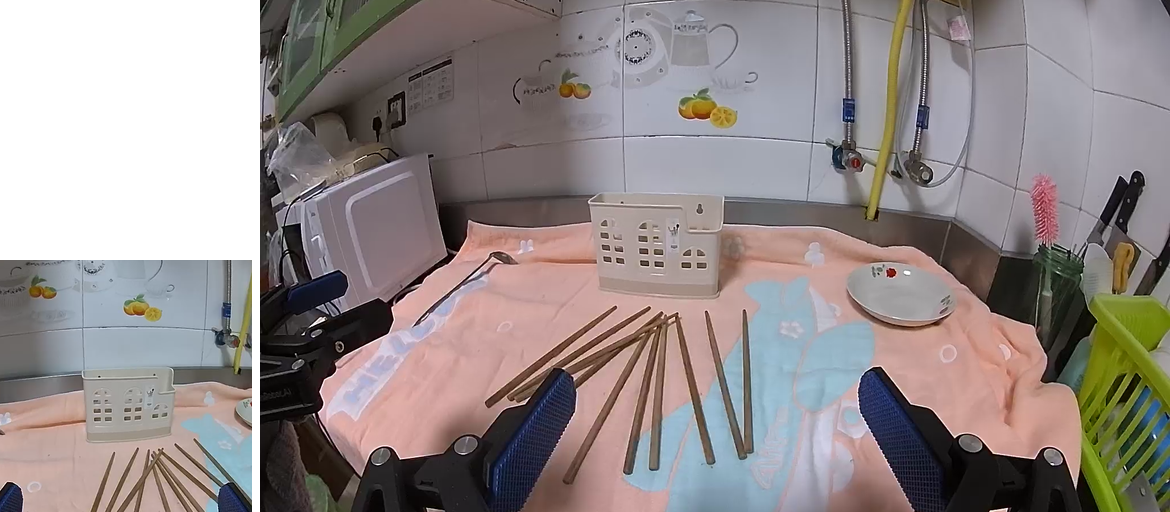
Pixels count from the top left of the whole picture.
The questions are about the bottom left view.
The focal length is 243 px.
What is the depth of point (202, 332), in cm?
61.6
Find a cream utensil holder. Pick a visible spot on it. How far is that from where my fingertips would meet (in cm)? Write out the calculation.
Where the fingertips would meet: pixel (119, 479), depth ≈ 13.1 cm
Cream utensil holder: pixel (127, 405), depth ≈ 48.6 cm
Forward = object depth - fingertip depth = 48.6 - 13.1 = 35.5 cm
Right of the fingertips ≈ 1.6 cm
Down from the fingertips ≈ -5.6 cm
Straight-line distance = sqrt(forward^2 + right^2 + down^2) = sqrt(35.5^2 + 1.6^2 + (-5.6)^2) = 36.0 cm
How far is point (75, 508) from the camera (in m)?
0.34
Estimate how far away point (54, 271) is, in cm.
47.1
